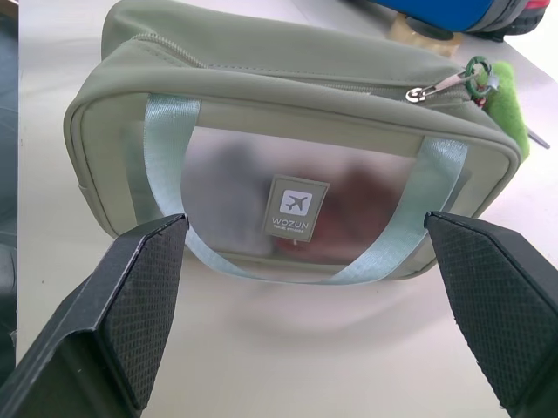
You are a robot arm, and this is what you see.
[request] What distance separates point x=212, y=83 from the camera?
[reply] 0.140 m
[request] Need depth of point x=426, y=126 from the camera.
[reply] 0.154 m
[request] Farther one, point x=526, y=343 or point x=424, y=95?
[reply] point x=424, y=95
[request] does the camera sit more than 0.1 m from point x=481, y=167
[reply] yes
